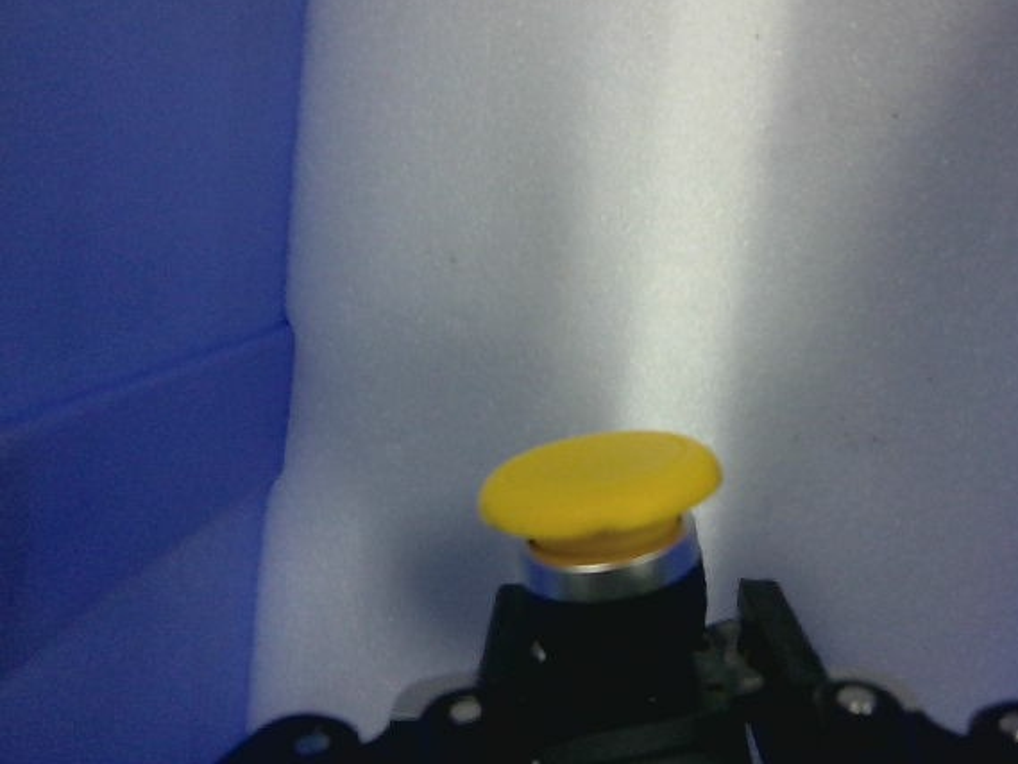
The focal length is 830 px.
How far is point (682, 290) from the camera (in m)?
0.177
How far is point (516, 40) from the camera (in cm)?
17.1
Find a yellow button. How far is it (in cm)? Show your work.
Pixel: (602, 496)
Endpoints: (482, 513), (719, 481)
Span in pixels = √((719 - 482)² + (513 - 481)²) = 239 px
True span ≈ 4.3 cm
Depth = focal length · true span / span in pixels = 830 · 4.3 / 239 = 14.9 cm
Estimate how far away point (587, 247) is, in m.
0.176
